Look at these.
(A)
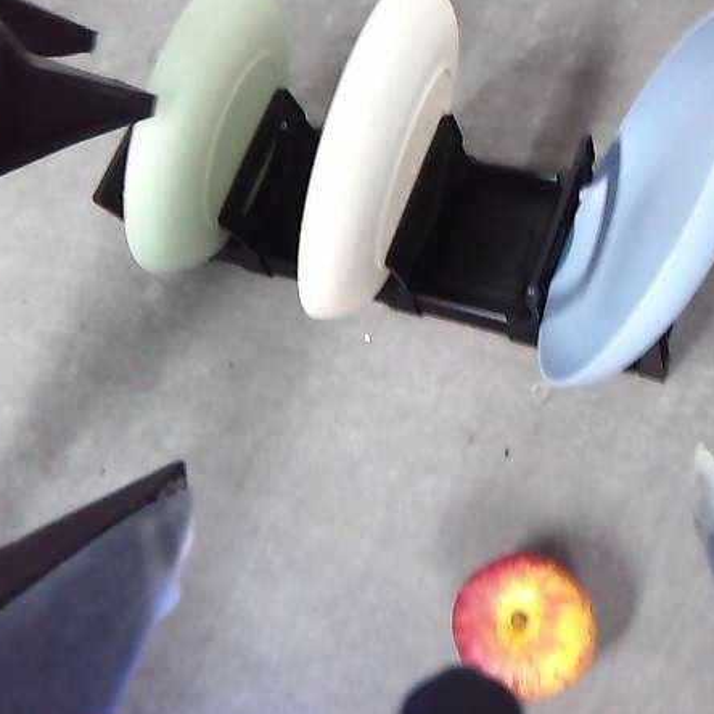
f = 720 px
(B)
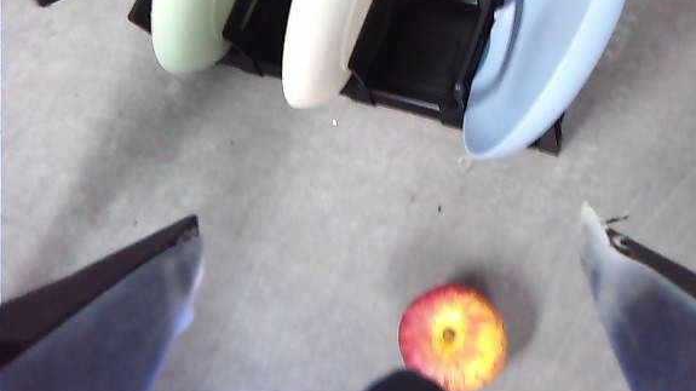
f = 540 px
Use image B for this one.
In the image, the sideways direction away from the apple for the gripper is left.
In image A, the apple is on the right.
